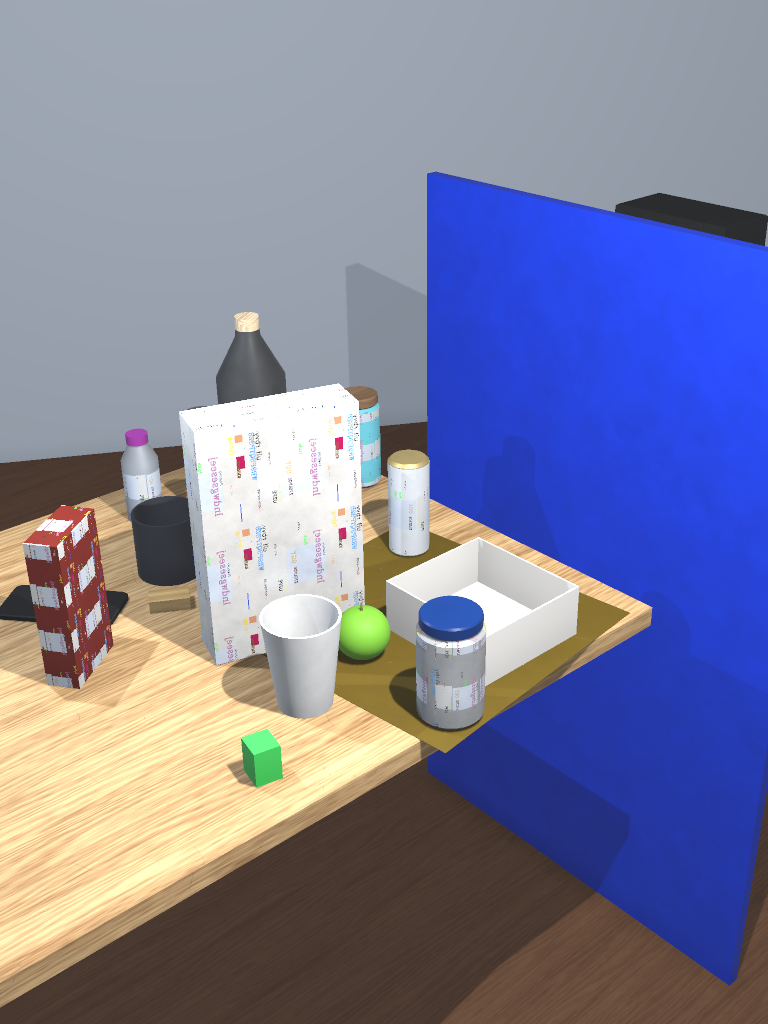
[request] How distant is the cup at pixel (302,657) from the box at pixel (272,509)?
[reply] 0.18 metres.
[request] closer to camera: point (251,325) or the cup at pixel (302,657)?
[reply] The cup at pixel (302,657).
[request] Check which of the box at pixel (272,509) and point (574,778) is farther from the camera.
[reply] Point (574,778).
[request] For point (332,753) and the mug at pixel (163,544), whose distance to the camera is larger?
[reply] The mug at pixel (163,544).
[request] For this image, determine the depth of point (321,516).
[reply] 1.37 metres.
